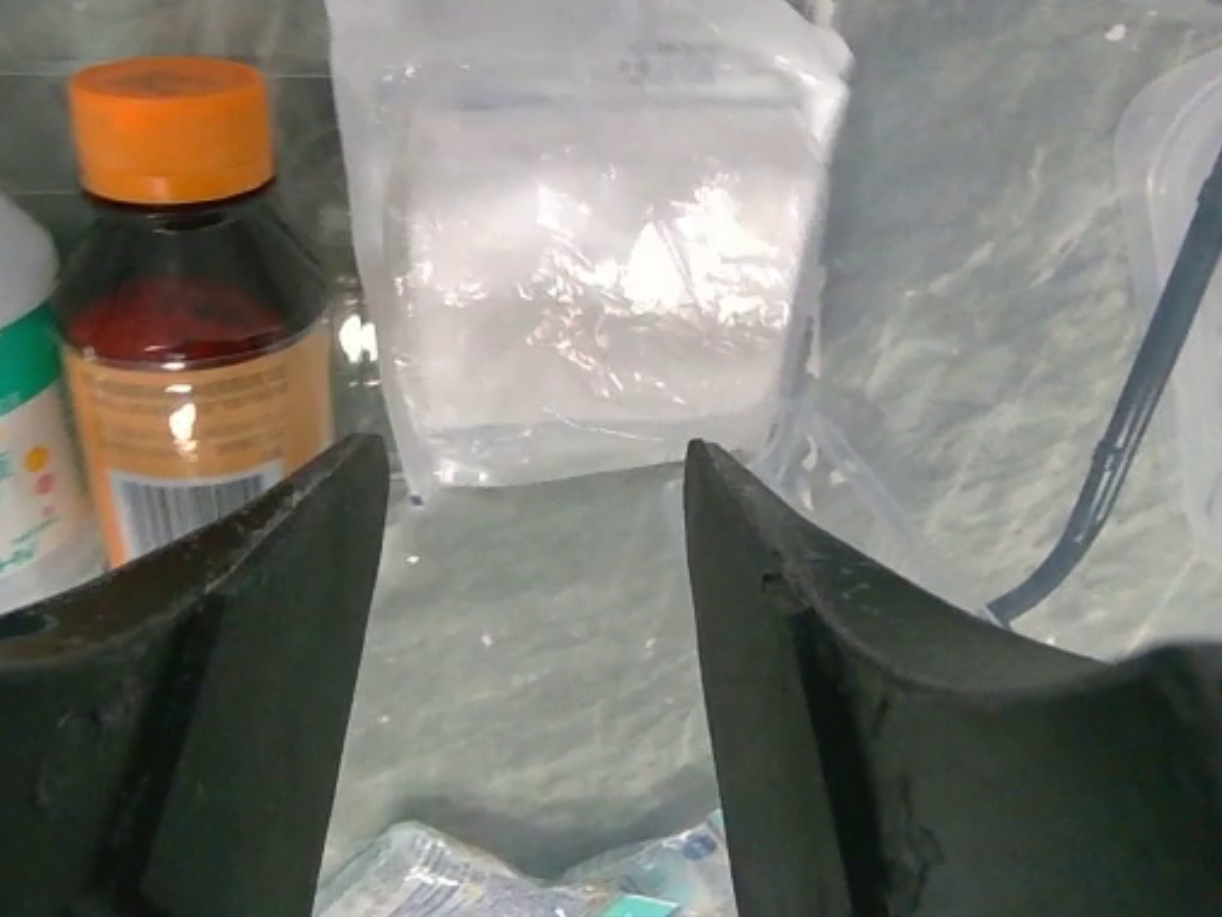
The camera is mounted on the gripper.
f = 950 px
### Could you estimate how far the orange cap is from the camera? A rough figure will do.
approx. 0.14 m

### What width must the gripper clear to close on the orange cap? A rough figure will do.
approx. 0.03 m

